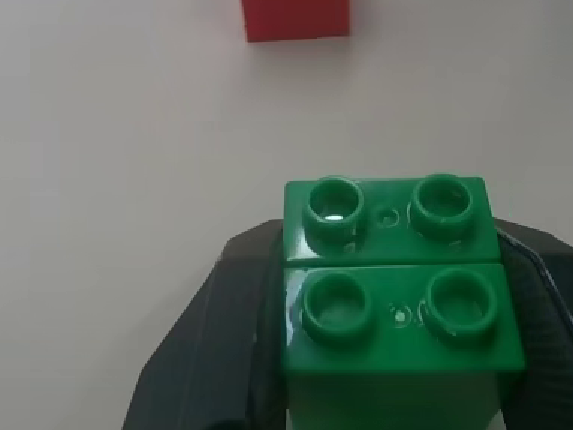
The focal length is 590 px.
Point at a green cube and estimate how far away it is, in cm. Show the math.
Position in the image: (404, 354)
Edge pixels: (285, 314), (511, 311)
Size in the image = √((511 - 285)² + (314 - 311)²) = 226 px
Actual size ≈ 3.0 cm
Depth = focal length × actual size / size in the image = 590 × 3.0 / 226 = 7.8 cm
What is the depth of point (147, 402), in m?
0.062
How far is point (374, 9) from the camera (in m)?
0.179
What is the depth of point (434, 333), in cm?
7.6
